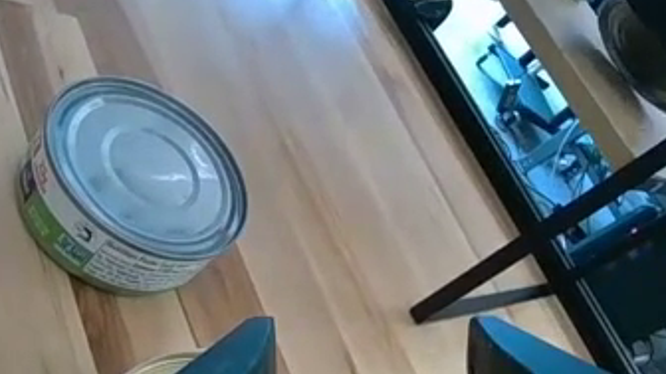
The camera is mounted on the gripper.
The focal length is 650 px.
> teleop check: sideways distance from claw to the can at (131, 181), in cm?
Left: 8.2 centimetres.
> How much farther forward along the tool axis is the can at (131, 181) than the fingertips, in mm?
Around 134 millimetres.
